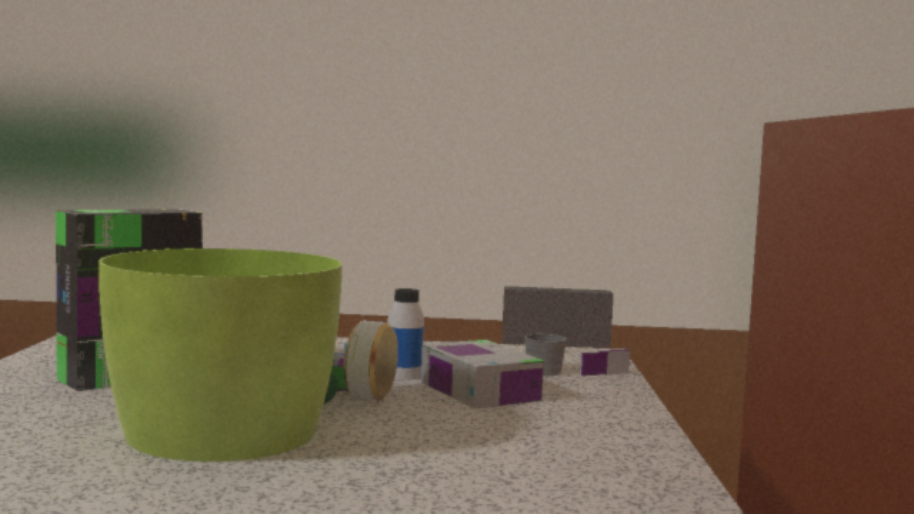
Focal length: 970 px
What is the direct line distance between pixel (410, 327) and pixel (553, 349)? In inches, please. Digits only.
7.3
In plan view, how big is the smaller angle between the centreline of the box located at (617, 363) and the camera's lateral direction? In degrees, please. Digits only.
22
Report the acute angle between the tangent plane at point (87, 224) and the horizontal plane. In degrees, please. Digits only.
90
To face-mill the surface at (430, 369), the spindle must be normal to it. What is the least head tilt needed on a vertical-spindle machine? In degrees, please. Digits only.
90
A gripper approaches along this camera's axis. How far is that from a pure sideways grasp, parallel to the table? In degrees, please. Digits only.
6
